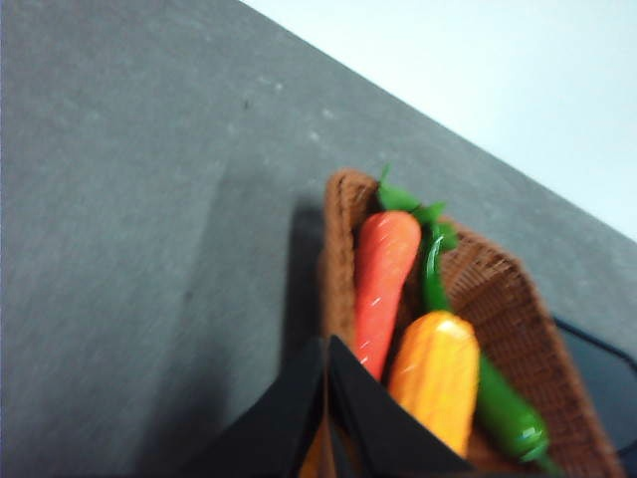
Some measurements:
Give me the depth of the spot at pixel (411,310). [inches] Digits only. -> 13.6
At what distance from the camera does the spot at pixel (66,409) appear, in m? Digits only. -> 0.191
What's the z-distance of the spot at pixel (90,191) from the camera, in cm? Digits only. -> 27.5
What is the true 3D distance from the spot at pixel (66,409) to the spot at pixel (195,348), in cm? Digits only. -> 6.6
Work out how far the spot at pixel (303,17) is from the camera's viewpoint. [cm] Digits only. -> 66.9
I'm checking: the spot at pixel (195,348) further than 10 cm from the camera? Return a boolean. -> True
